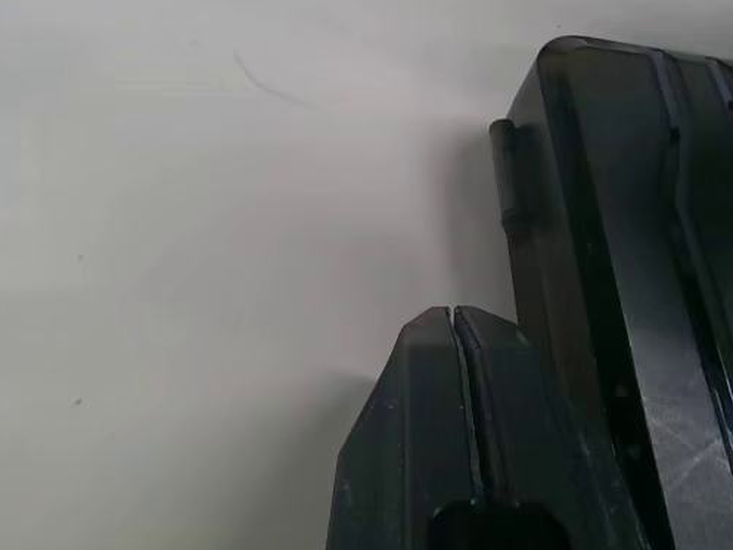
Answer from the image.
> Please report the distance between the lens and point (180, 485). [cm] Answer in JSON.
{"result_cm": 9.3}
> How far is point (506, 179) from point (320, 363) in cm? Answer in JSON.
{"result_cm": 5.8}
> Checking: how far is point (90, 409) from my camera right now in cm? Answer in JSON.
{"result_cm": 10.0}
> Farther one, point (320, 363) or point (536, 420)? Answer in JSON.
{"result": "point (320, 363)"}
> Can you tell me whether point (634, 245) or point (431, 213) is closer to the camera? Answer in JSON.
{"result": "point (634, 245)"}
